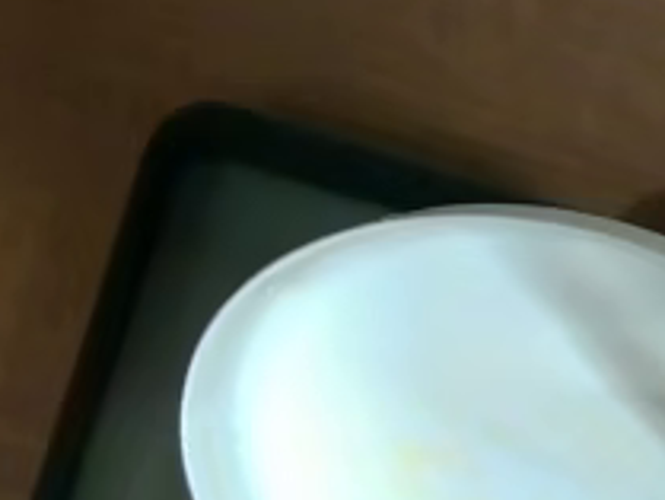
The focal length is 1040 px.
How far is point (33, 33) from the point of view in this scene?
43.0cm

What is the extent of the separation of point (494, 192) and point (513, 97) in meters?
0.044

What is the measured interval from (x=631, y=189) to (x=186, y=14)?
199 mm

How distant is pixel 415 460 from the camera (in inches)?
9.86

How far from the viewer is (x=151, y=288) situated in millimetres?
400

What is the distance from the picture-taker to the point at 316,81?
436 mm

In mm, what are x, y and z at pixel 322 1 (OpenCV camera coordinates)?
(-4, -102, 447)

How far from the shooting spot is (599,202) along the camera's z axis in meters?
0.433

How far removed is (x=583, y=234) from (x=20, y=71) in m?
0.287

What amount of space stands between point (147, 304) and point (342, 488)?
161mm

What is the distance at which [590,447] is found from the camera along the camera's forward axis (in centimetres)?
23.3

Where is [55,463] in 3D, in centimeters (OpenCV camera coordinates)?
(-9.9, 7.6, 36.4)

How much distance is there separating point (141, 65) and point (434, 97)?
12.0 cm

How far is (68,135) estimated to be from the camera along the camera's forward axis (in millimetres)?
419

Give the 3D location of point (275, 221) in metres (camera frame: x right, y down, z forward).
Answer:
(-0.022, -0.010, 0.411)

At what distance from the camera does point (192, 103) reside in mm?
401

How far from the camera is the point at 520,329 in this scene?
0.224m
